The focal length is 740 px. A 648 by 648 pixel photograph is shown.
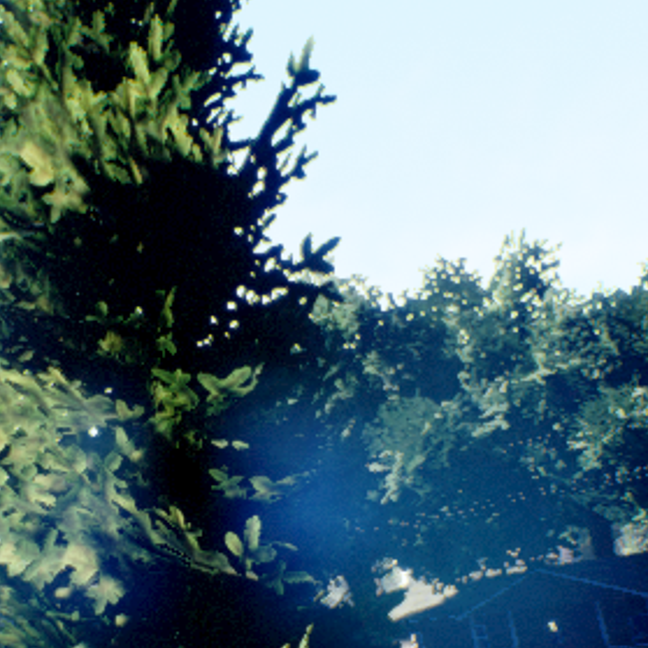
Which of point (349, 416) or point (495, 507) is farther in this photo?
point (349, 416)

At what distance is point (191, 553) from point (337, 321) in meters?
33.4

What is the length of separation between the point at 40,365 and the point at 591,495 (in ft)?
179

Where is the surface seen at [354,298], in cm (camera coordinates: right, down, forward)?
(127, -106, 3998)

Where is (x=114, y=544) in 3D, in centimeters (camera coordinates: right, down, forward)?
(-198, 208, 661)

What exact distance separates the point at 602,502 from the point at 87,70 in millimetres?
54772

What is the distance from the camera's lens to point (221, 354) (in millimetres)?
9101

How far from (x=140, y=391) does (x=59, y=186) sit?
2365 millimetres

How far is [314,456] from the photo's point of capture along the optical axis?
9937mm

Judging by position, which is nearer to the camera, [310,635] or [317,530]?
[310,635]

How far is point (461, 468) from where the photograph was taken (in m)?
32.6

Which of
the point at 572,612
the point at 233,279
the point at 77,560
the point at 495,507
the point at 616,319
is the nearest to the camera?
the point at 77,560

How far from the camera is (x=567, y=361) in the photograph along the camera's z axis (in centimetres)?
3759

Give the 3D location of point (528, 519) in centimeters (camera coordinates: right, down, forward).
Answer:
(957, 951, 3683)

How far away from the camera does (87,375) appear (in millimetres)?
8995

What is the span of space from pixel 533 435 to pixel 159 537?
34633 millimetres

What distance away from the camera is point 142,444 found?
7316mm

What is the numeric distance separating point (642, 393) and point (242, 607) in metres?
55.0

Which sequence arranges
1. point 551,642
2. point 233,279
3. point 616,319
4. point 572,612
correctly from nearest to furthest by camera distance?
1. point 233,279
2. point 572,612
3. point 551,642
4. point 616,319

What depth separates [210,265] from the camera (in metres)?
9.31

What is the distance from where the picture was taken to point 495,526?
37.7 metres

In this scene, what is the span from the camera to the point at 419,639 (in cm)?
5676

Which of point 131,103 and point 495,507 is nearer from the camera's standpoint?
point 131,103
